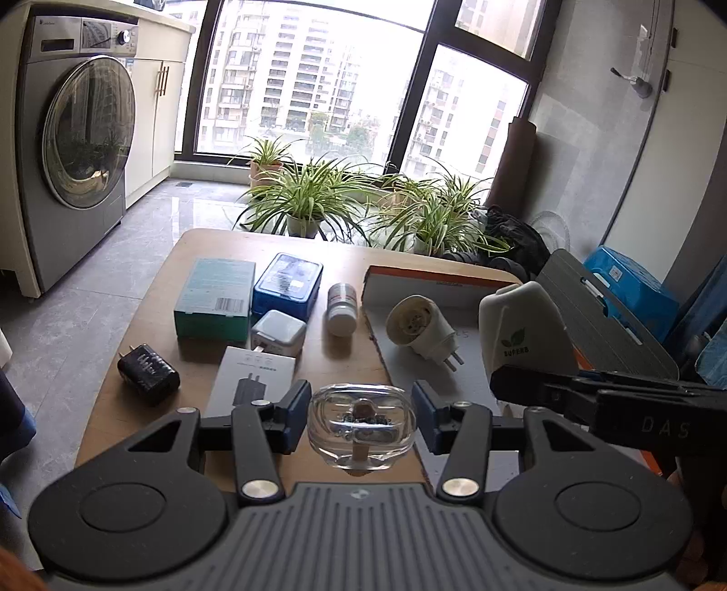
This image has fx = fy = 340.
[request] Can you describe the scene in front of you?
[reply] I'm facing a wooden table holding small boxes, a black plug-in adapter and a shallow tray with a few items in it. Behind it are potted plants and large windows looking out on tall buildings. A front-loading washing machine stands on the left.
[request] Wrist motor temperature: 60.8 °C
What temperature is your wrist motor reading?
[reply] 60.8 °C
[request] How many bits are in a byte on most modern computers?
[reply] Eight bits
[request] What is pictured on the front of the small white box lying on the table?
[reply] It has a grey picture of a plug with two prongs on it.
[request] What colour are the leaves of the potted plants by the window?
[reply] Green
[request] Tell me if the point at 186,146 is nearer to the camera than 300 centimeters. Yes or no?
[reply] yes
